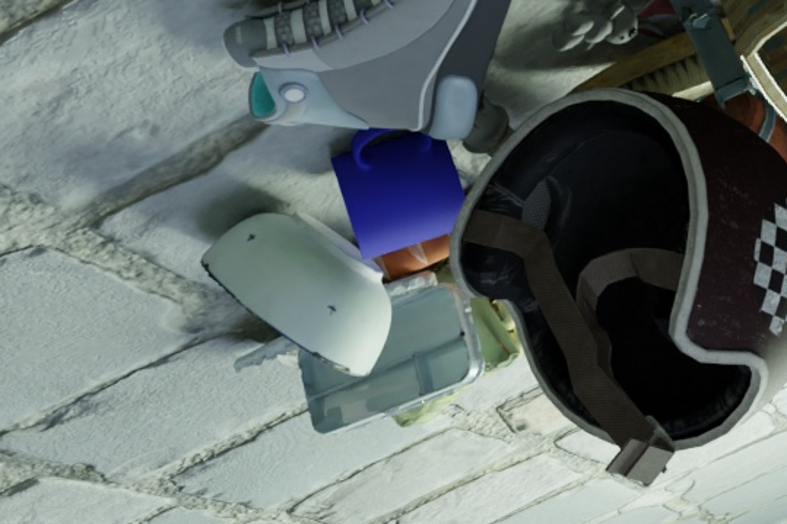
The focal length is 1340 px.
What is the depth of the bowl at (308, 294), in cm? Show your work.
Endpoints: (215, 241), (378, 360)
Real span ≈ 15.3 cm
Apparent span = √((378 - 215)² + (360 - 241)²) = 202 px
Distance = focal length · real span / apparent span = 1340 · 15.3 / 202 = 101.5 cm
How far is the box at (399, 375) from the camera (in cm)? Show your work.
Endpoints: (300, 382), (471, 317)
Real span ≈ 16.0 cm
Apparent span = √((471 - 300)² + (382 - 317)²) = 183 px
Distance = focal length · real span / apparent span = 1340 · 16.0 / 183 = 117.2 cm
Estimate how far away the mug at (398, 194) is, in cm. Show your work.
Endpoints: (373, 129), (410, 246)
Real span ≈ 9.0 cm
Apparent span = √((410 - 373)² + (246 - 129)²) = 123 px
Distance = focal length · real span / apparent span = 1340 · 9.0 / 123 = 98.0 cm
